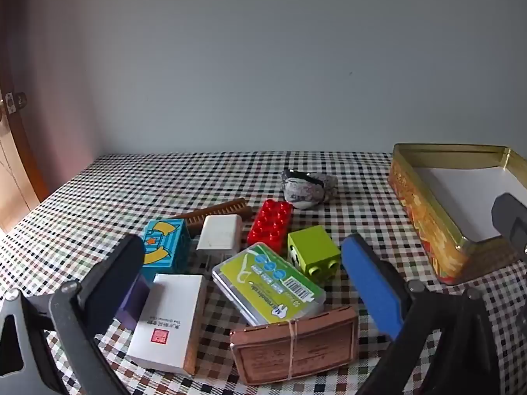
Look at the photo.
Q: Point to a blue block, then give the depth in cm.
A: x=165, y=244, 19.3 centimeters
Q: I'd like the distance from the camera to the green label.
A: 15.4 centimeters
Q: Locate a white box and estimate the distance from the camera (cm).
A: x=167, y=322, 12.9 centimeters
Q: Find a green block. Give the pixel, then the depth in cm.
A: x=313, y=250, 17.0 centimeters
